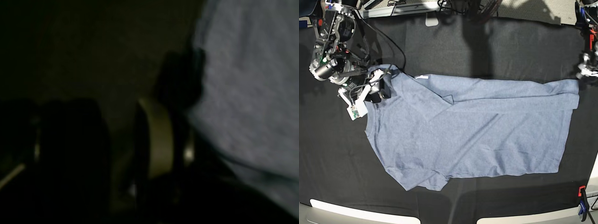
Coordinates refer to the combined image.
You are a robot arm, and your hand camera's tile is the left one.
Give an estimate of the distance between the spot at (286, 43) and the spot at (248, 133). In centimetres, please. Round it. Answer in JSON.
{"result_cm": 9}

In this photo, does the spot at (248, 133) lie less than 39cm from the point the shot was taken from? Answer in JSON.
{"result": true}

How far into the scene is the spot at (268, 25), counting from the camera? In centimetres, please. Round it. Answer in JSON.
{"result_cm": 21}

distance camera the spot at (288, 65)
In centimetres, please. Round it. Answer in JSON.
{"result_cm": 21}

